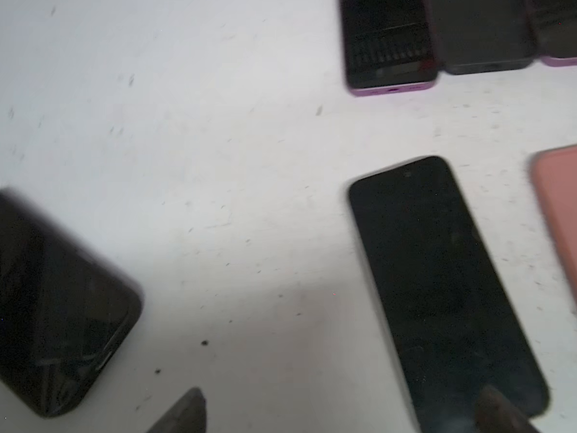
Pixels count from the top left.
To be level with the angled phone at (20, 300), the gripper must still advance four inches.
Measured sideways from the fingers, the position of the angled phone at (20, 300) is eight inches to the left.
